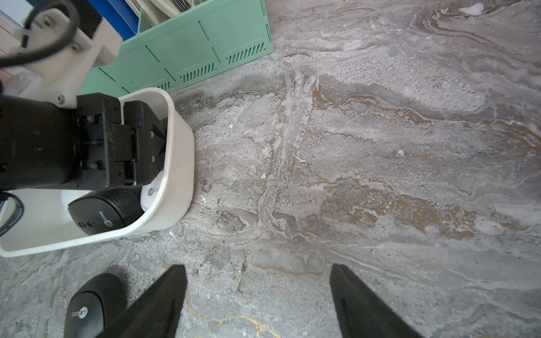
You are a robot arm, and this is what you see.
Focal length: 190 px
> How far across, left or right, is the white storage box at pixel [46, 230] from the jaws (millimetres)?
left 288
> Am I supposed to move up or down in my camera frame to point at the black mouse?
down
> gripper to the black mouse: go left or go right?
left
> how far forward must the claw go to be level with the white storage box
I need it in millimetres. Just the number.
126
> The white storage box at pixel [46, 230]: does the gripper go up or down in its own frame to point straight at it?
down
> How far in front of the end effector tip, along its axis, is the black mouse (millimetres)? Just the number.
54
